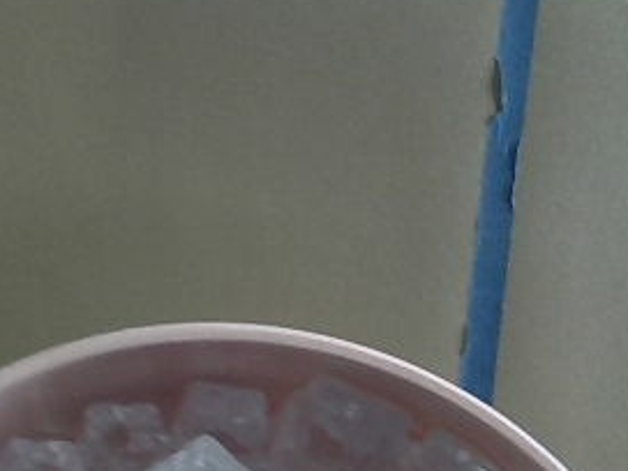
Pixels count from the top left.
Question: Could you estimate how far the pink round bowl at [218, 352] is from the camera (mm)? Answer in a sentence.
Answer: The distance from the camera to the pink round bowl at [218, 352] is 222 millimetres.

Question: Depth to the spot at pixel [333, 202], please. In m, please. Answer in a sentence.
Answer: The camera is separated from the spot at pixel [333, 202] by 0.318 metres.

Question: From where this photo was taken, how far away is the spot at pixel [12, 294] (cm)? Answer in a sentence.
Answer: In this image, the depth of the spot at pixel [12, 294] is roughly 30.6 centimetres.

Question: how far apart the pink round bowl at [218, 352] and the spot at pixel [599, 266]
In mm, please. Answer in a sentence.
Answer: As the crow flies, the pink round bowl at [218, 352] to the spot at pixel [599, 266] is 147 millimetres.

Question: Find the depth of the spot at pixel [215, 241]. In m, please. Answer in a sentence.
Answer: The spot at pixel [215, 241] lies at roughly 0.314 metres from the camera.

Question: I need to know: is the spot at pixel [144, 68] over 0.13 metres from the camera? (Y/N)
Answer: Y

